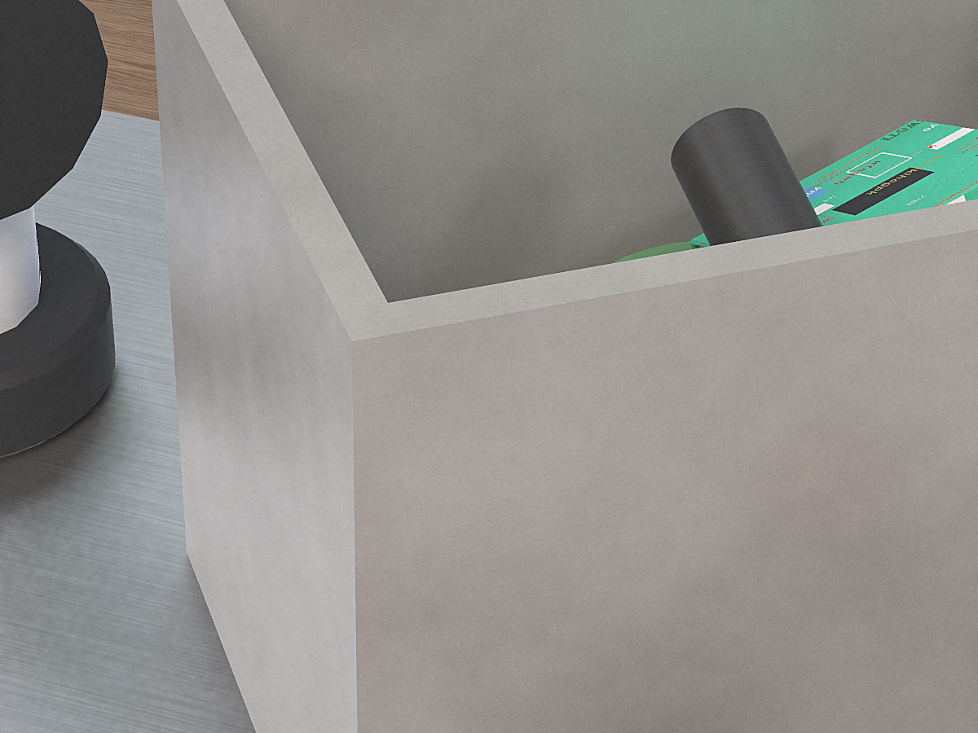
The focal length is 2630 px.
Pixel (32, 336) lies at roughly 0.898 meters from the camera.
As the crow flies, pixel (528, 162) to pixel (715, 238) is 0.113 meters.
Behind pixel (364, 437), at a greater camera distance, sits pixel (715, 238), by 0.107 meters.
